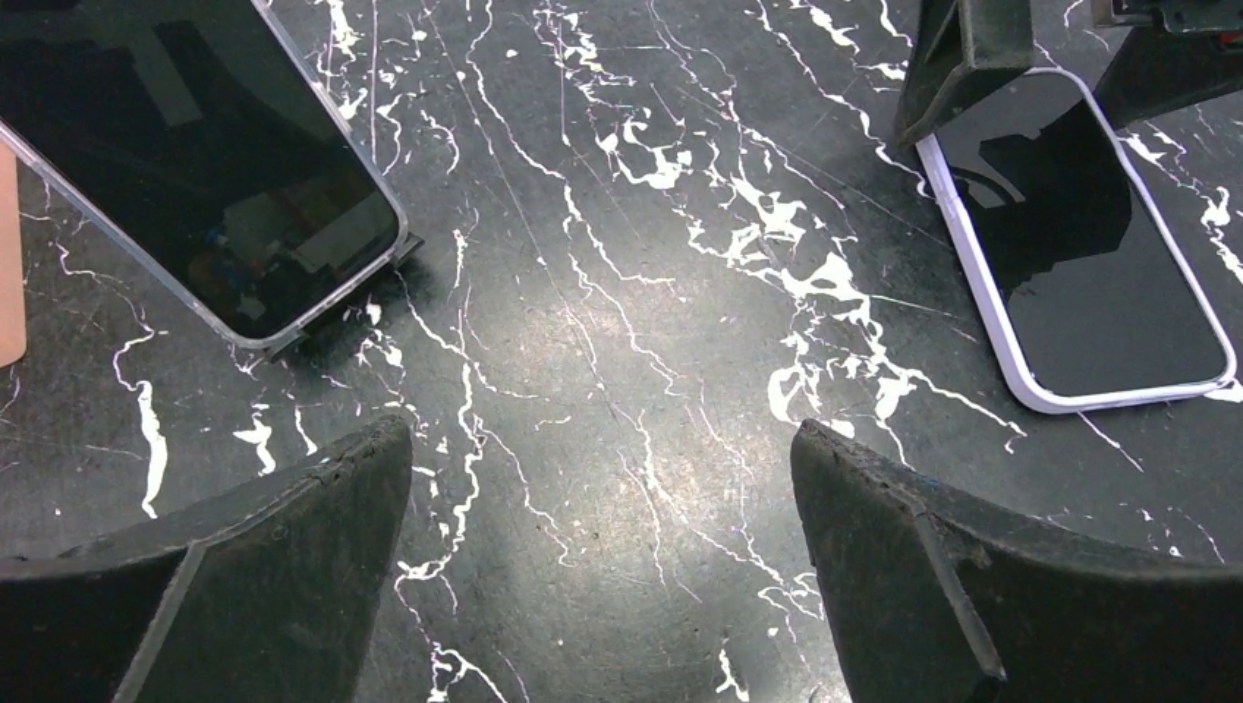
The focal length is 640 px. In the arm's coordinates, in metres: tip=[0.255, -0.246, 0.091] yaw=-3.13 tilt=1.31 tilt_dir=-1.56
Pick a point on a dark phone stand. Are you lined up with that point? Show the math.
Dark phone stand: at (399, 252)
Spot straight below the gripper: (607, 502)
Gap right in the picture ≈ -0.079 m
Gap up in the picture ≈ 0.092 m
Picture right, in the arm's axes = (cos(yaw), sin(yaw)) = (cos(-3.13), sin(-3.13)) = (-1.000, -0.012)
Picture up, in the arm's axes = (-sin(yaw), cos(yaw)) = (0.012, -1.000)
Move = gap right × picture right + gap up × picture up = -0.079 × (-1.000, -0.012) + 0.092 × (0.012, -1.000) = (0.080, -0.091) m
New position = tip + move = (0.255, -0.246) + (0.080, -0.091) = (0.335, -0.337) m
Distance to move = √(0.080² + (-0.091)²) = 0.121 m
Lined up (within 0.02 m)? 0.121 ≥ 0.02, so no
